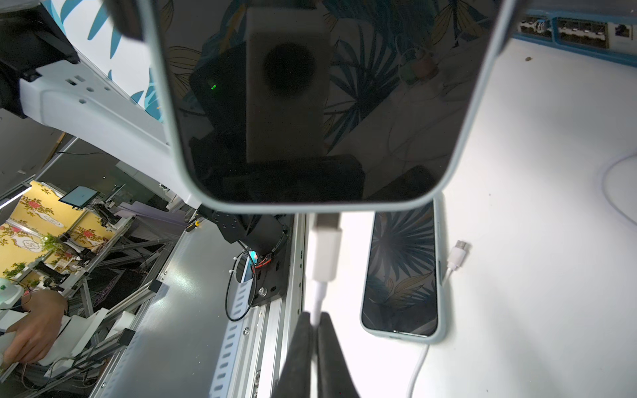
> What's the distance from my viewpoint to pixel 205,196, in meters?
0.052m.
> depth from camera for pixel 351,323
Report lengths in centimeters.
22.7cm.
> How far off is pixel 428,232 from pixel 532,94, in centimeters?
19.8cm.
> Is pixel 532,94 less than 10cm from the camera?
No.
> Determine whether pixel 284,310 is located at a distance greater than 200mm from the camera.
Yes.
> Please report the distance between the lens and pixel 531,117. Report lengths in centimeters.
23.8cm.
